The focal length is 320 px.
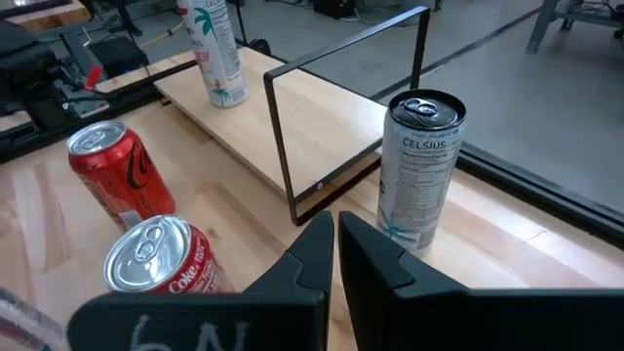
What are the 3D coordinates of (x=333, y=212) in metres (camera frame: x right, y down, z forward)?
(0.027, 0.044, 0.366)

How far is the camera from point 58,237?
0.374 m

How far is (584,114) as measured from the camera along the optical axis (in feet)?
5.834

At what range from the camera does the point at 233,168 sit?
0.439 meters

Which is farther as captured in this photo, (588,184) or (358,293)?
(588,184)

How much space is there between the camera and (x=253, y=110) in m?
0.461

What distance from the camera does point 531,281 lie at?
11.15 inches

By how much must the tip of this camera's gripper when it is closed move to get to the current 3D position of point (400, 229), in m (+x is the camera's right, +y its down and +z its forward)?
(0.068, 0.031, 0.171)

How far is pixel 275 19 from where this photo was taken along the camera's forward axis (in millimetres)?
3598

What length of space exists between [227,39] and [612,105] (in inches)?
91.43

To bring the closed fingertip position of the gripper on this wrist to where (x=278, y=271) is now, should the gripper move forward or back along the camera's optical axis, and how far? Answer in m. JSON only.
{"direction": "back", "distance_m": 0.043}

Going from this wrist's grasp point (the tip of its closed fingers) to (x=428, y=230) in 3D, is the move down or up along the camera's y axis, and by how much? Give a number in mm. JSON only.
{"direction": "down", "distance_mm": 32}

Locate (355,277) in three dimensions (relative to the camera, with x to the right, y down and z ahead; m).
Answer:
(0.011, 0.027, 0.081)

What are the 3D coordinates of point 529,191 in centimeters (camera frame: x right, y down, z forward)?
(23.9, 2.0, 34.3)

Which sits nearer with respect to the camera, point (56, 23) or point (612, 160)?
point (56, 23)

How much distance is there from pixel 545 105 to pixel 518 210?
198.7 cm

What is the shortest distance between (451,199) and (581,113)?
2021 millimetres

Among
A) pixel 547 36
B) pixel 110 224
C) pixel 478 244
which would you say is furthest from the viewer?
pixel 547 36

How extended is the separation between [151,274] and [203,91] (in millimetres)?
400

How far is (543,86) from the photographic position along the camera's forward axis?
2039 millimetres

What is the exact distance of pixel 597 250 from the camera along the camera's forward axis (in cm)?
29.9

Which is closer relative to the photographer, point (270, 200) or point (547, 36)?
point (270, 200)

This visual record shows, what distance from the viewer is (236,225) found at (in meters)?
0.363

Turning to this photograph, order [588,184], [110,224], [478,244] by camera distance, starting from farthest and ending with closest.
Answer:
[588,184] > [110,224] > [478,244]

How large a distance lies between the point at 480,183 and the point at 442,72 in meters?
2.201

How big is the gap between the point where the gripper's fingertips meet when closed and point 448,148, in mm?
140

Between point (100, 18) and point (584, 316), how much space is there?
4699 mm
